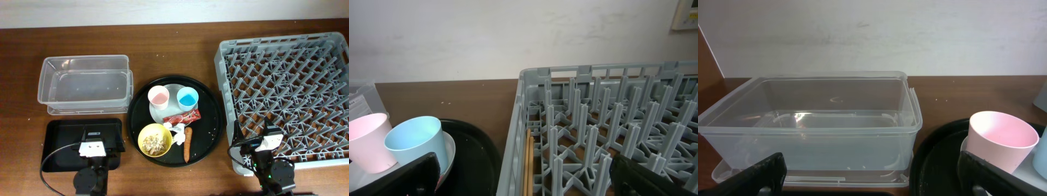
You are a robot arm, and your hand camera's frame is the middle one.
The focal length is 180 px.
distance camera the pink cup @ (x=368, y=138)
Use mm.
261

